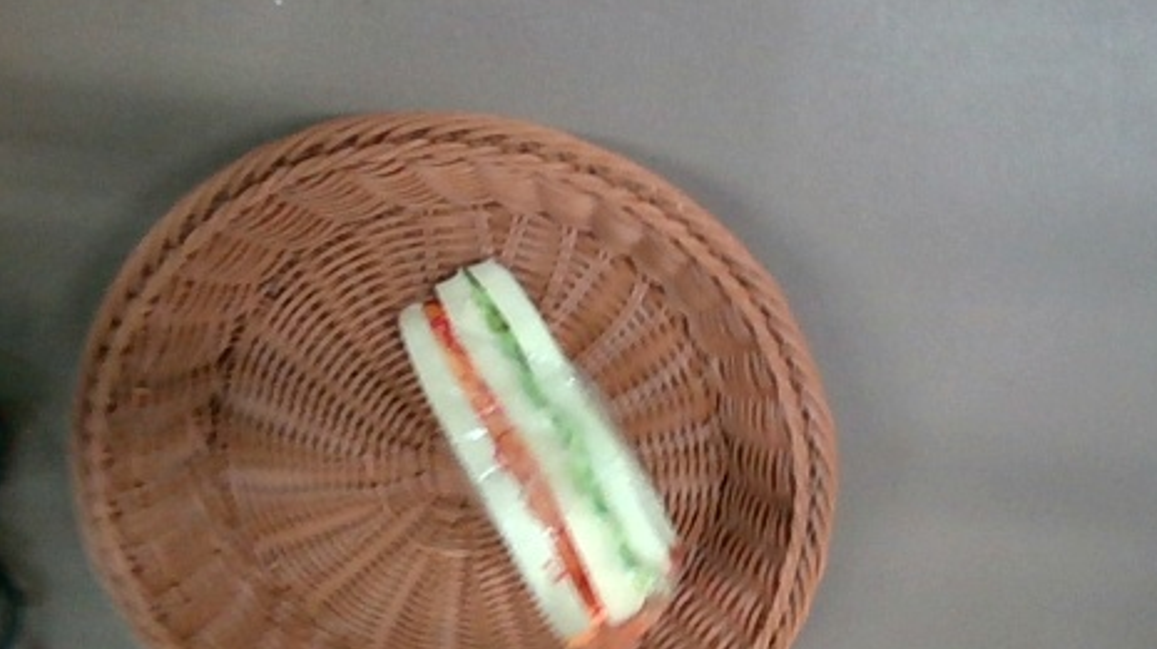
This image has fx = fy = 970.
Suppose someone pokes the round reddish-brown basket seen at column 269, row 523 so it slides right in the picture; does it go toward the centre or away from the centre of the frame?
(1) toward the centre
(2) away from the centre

1

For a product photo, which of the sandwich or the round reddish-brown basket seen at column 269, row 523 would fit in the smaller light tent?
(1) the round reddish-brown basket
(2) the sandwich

2

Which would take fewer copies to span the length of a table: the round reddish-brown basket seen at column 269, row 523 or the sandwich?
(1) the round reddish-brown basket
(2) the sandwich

1

